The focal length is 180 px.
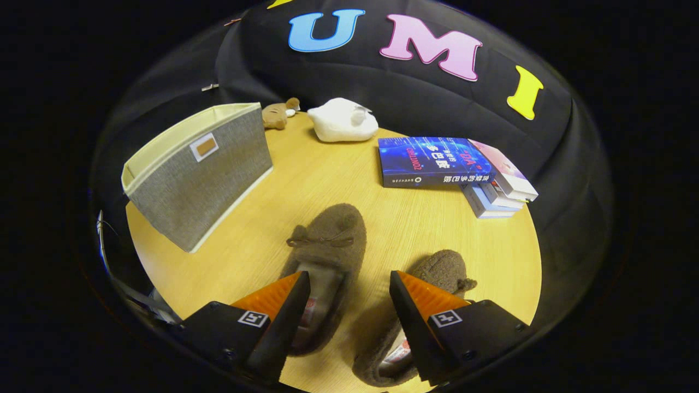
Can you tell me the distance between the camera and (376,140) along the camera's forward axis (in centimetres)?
50.8

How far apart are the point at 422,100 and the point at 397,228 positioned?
1.799ft

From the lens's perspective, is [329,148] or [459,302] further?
[329,148]

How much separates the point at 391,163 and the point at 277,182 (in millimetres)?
240

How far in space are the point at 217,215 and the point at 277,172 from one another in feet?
0.564

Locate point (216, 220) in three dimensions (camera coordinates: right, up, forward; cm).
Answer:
(-24.7, -3.4, 25.2)

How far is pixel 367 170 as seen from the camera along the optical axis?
1.302 feet

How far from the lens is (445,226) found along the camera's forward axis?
30.3 centimetres

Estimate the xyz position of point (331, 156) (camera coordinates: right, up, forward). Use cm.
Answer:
(-5.6, 13.3, 42.3)

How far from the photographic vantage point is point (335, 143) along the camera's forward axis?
469 mm

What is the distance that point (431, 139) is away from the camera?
419 millimetres

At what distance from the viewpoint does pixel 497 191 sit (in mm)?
309

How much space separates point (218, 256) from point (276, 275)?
11.3 cm

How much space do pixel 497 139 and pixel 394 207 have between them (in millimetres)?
611

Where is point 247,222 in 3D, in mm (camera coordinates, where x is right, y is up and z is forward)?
(-186, -37, 271)

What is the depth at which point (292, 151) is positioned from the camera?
0.428 m

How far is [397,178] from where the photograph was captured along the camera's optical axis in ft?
1.117

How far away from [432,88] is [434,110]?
0.335ft

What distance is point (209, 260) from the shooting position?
0.210 meters

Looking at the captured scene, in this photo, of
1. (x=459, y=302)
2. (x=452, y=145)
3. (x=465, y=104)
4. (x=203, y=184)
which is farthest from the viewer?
(x=465, y=104)

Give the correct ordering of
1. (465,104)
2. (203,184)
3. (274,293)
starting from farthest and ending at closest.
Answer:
1. (465,104)
2. (203,184)
3. (274,293)

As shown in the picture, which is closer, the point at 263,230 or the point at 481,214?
the point at 263,230

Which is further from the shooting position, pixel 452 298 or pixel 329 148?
pixel 329 148
